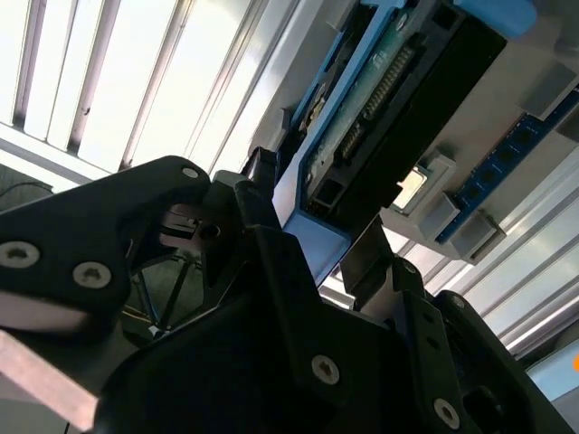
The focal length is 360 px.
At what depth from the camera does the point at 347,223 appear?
0.114 m

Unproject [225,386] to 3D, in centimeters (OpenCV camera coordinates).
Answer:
(-1.1, 2.9, 6.1)

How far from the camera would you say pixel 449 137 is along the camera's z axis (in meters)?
0.253

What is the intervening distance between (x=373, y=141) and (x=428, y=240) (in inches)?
7.72

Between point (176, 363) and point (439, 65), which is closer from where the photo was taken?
point (176, 363)

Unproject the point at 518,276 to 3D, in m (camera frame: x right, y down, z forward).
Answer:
(0.215, 0.057, 0.332)

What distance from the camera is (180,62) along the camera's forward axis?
0.240m

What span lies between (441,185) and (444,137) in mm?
35

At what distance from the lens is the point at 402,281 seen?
0.111m

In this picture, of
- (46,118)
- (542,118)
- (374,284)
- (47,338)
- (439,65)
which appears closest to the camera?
(47,338)

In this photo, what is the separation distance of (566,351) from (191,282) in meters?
1.269

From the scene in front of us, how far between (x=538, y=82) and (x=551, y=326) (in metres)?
0.268

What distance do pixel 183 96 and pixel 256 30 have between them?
0.068 m

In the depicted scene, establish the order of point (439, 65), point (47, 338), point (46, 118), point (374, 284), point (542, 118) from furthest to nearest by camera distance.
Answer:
point (46, 118) → point (542, 118) → point (374, 284) → point (439, 65) → point (47, 338)

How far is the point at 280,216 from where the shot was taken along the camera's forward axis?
123 millimetres

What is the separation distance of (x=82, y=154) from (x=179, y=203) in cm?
22.8

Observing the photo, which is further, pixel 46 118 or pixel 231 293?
pixel 46 118

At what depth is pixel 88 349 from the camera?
62 millimetres

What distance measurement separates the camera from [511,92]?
235 millimetres

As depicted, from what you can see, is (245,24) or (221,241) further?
(245,24)

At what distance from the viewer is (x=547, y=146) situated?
255 millimetres

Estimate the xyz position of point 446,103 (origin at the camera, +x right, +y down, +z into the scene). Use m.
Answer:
(0.043, -0.030, 0.097)

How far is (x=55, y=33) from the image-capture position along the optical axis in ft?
0.762
